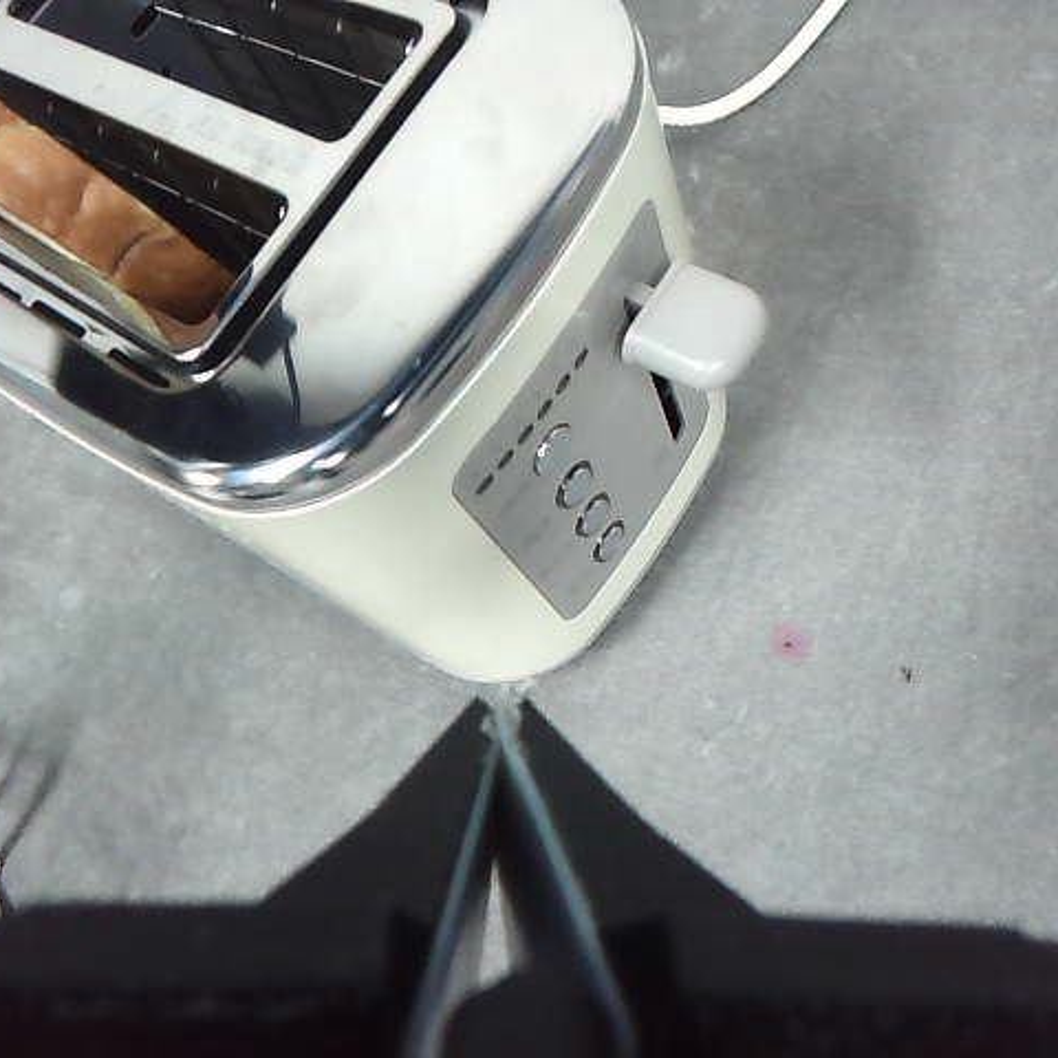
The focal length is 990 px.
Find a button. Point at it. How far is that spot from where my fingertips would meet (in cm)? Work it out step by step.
Where the fingertips would meet: pixel (516, 717), depth ≈ 13.4 cm
Button: pixel (693, 327), depth ≈ 23.9 cm
Ahead = object depth - fingertip depth = 23.9 - 13.4 = 10.5 cm
Right of the fingertips ≈ 4.2 cm
Down from the fingertips ≈ -7.4 cm
Distance = √(ahead² + right² + down²) = √(10.5² + 4.2² + (-7.4)²) = 13.5 cm
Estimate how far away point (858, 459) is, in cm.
35.1
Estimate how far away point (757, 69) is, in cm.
42.8
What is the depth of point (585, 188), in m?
0.21
